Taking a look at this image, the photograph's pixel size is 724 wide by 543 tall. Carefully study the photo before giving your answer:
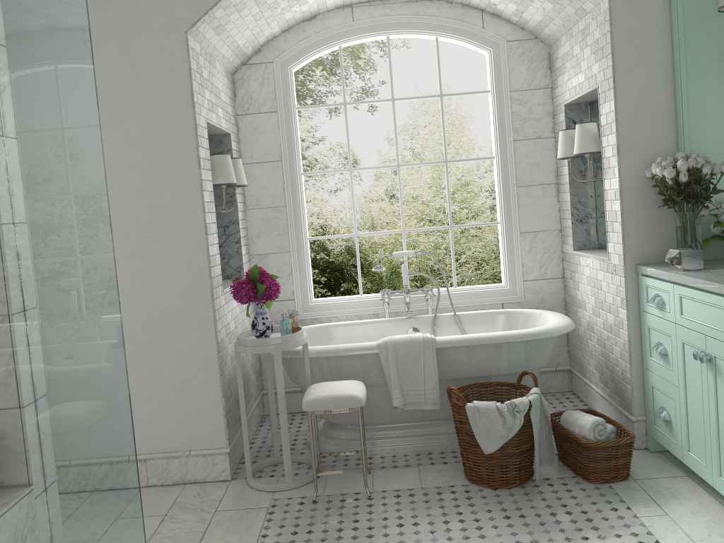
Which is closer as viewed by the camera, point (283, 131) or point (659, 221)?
point (659, 221)

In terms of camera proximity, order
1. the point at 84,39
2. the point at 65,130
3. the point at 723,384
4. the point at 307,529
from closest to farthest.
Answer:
the point at 65,130 < the point at 84,39 < the point at 723,384 < the point at 307,529

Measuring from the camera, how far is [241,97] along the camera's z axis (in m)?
4.94

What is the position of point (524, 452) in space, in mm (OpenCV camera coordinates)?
(908, 1158, 3492)

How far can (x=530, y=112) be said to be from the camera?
16.1ft

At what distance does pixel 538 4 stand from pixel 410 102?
5.68m

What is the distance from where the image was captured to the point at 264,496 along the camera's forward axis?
3638mm

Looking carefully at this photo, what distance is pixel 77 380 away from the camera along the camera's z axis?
2.20 m

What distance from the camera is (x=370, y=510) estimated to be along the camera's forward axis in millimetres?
3369

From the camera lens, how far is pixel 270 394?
4.07 metres

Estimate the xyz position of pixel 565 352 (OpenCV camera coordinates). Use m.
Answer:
(1.63, 0.86, 5.03)

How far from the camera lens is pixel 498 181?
496 centimetres

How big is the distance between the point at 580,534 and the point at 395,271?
7.25m

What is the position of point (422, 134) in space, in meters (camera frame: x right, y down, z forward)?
(0.96, -1.76, 9.99)

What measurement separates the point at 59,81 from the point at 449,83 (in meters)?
8.31

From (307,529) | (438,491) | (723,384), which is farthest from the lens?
(438,491)

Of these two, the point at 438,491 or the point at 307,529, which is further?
the point at 438,491

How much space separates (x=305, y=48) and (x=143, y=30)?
1485 mm

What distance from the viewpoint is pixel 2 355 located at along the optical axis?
178cm

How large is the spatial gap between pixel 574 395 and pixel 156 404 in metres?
3.14

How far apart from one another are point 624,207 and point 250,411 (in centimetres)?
290

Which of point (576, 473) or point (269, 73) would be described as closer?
point (576, 473)

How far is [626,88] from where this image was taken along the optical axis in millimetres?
3711
